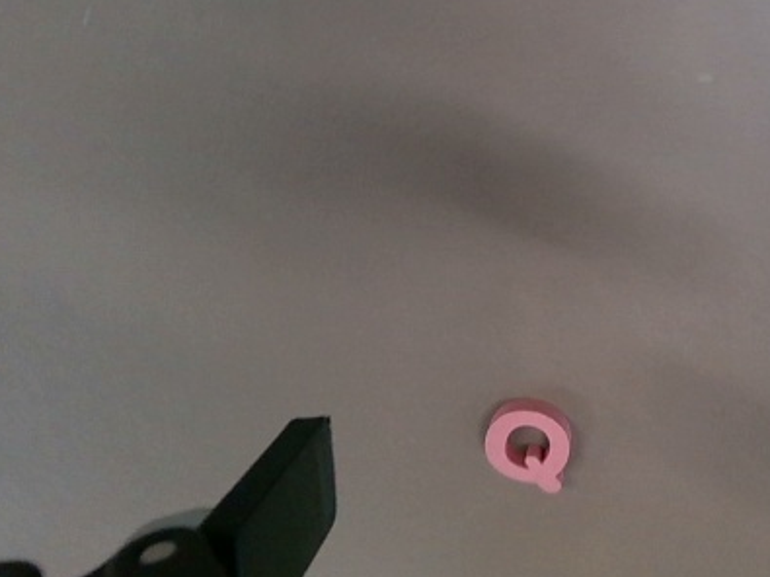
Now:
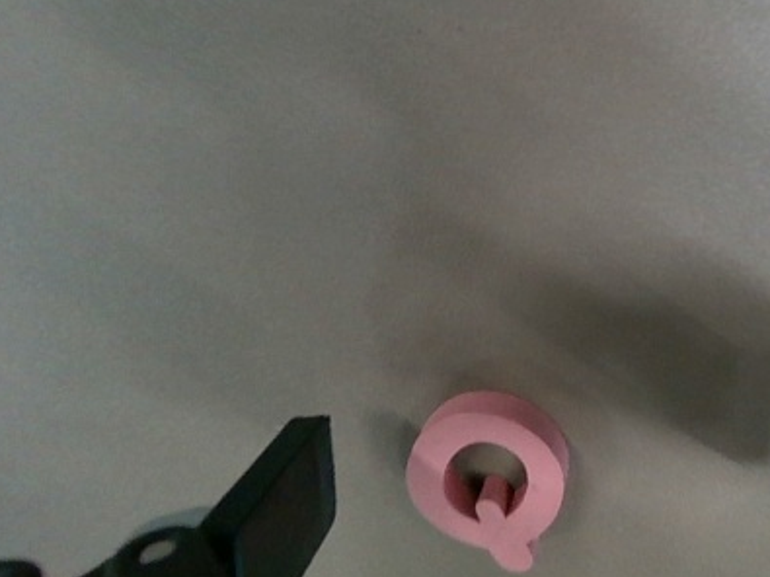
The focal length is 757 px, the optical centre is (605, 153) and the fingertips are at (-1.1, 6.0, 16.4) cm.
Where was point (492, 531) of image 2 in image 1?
[536, 472]
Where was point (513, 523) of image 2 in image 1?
[546, 467]
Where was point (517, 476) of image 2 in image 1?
[545, 441]
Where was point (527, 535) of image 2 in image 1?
[555, 472]
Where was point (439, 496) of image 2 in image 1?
[503, 456]
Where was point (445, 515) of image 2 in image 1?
[507, 466]
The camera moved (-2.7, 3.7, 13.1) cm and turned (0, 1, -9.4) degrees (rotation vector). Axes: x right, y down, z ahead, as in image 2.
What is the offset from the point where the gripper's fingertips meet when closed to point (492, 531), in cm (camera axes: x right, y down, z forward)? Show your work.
In image 1: (536, 472)
Lens distortion: small
With the camera's turn undone = (536, 472) rotated by (0, -1, 9.4) degrees = (471, 456)
Parallax in y = 456 - 531 = -75 px
Pixels from centre = 456 - 153 = 303 px
Depth = (focal length × move down - pixels from centre × move ahead) / parallax = (757 × 3.7 - 303 × 13.1) / (-75) = (2800.9 - 3969.3) / (-75) = -1168.4 / (-75) = 15.6 cm
Right of the camera = (x - centre x) × depth / focal length = (492 - 605) × 15.6 / 757 = -2.3 cm
Down from the camera = (y - centre y) × depth / focal length = (531 - 153) × 15.6 / 757 = 7.8 cm
From the fingertips = (right, down, depth) - fingertips = (-2.3, 7.8, 15.6) - (-1.1, 6.0, 16.4) = (-1.2, 1.8, -0.8) cm
Between the fingers? maybe
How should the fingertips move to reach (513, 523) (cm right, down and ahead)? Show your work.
In image 1: (546, 467)
Lens distortion: small
With the camera's turn undone = (546, 467) rotated by (0, -1, 9.4) degrees = (482, 453)
Parallax in y = 453 - 523 = -70 px
Pixels from centre = 453 - 153 = 300 px
Depth = (focal length × move down - pixels from centre × move ahead) / parallax = (757 × 3.7 - 300 × 13.1) / (-70) = (2800.9 - 3930) / (-70) = -1129.1 / (-70) = 16.1 cm
Right of the camera = (x - centre x) × depth / focal length = (513 - 605) × 16.1 / 757 = -2.0 cm
Down from the camera = (y - centre y) × depth / focal length = (523 - 153) × 16.1 / 757 = 7.9 cm
From the fingertips = (right, down, depth) - fingertips = (-2.0, 7.9, 16.1) - (-1.1, 6.0, 16.4) = (-0.9, 1.9, -0.3) cm
Between the fingers? no
